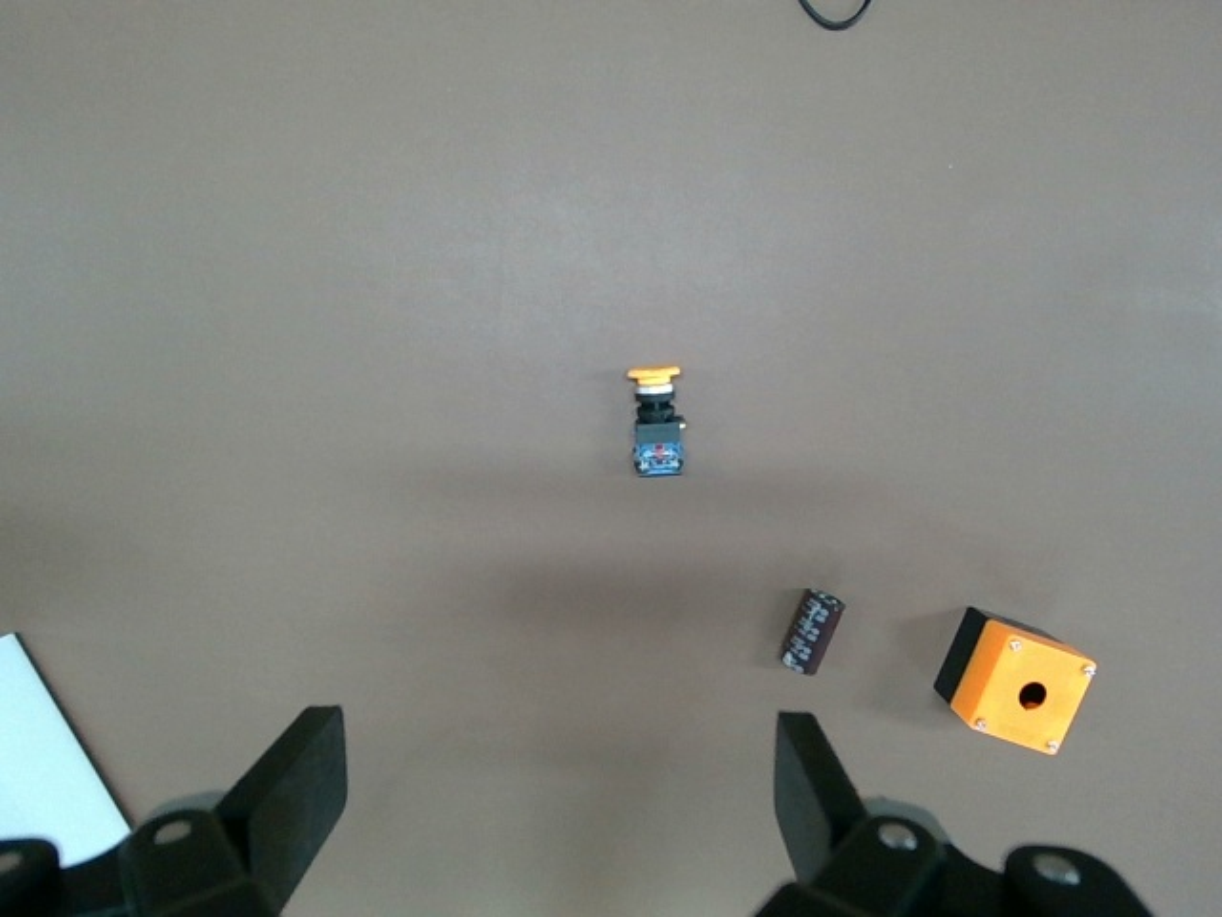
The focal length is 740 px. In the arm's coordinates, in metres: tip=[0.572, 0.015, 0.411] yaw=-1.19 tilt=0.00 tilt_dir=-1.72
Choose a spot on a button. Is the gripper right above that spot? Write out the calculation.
Button: at (655, 423)
Spot straight below the gripper: (595, 475)
Gap right in the picture ≈ 0.046 m
Gap up in the picture ≈ 0.042 m
Picture right, in the arm's axes = (cos(yaw), sin(yaw)) = (cos(-1.19), sin(-1.19)) = (0.372, -0.928)
Picture up, in the arm's axes = (-sin(yaw), cos(yaw)) = (0.928, 0.372)
Move = gap right × picture right + gap up × picture up = 0.046 × (0.372, -0.928) + 0.042 × (0.928, 0.372) = (0.056, -0.027) m
Target = tip + move = (0.572, 0.015) + (0.056, -0.027) = (0.628, -0.012) m
Length of the move = √(0.056² + (-0.027)²) = 0.062 m
Lined up (within 0.02 m)? 0.062 ≥ 0.02, so no
